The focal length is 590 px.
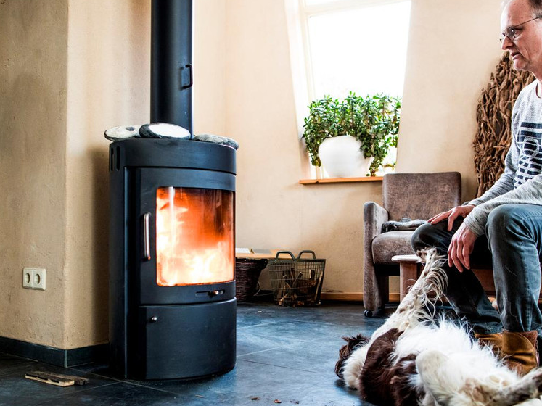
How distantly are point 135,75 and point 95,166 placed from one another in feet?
1.48

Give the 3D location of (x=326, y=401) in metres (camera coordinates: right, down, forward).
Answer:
(0.16, 0.58, 1.75)

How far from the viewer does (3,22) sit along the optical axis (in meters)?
2.69

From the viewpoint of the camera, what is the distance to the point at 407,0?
4708 millimetres

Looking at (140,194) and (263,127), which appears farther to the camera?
(263,127)

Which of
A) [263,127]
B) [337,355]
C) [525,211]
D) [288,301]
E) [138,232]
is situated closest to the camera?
[525,211]

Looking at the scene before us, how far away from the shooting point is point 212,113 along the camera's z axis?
473 centimetres

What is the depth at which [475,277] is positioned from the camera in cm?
193

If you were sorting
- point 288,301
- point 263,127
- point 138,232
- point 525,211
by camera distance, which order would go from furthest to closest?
point 263,127, point 288,301, point 138,232, point 525,211

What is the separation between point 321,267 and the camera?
4.29 m

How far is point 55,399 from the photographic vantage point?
1806 mm

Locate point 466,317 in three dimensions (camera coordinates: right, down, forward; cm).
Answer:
(62, 36, 187)

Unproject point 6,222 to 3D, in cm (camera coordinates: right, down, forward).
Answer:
(-115, 9, 261)

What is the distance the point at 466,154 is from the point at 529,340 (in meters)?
2.81

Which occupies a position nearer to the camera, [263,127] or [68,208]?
[68,208]

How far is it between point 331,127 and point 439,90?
856 millimetres

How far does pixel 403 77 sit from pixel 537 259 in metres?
3.29

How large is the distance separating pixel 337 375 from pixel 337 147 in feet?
9.08

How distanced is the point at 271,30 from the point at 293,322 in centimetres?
264

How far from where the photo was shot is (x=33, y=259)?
2439 mm

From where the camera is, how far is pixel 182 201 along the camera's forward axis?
6.92 ft

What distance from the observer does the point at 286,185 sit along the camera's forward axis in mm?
4896

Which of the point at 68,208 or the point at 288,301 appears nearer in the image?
the point at 68,208
